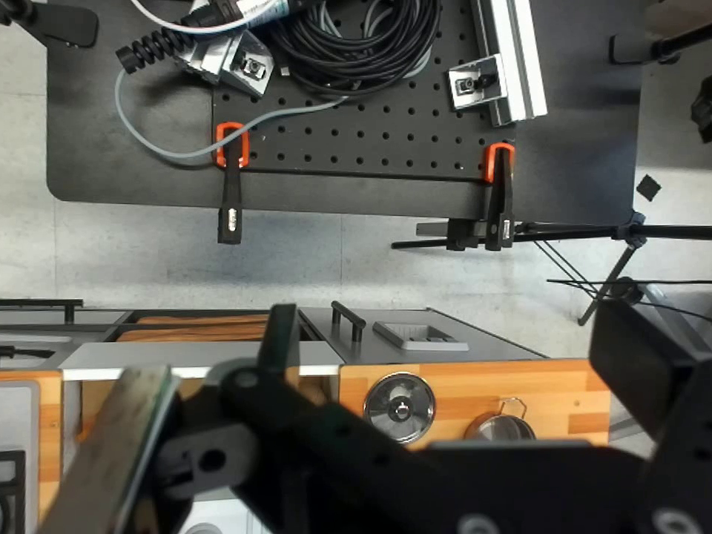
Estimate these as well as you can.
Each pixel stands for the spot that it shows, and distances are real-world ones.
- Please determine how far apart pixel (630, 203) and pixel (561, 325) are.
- Approx. 77.7cm.
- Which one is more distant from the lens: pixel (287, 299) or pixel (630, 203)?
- Pixel (287, 299).
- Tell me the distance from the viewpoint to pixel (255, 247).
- Approx. 114.6cm.
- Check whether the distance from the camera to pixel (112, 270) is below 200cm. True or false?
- True.
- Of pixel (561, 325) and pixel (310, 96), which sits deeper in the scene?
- Pixel (561, 325).
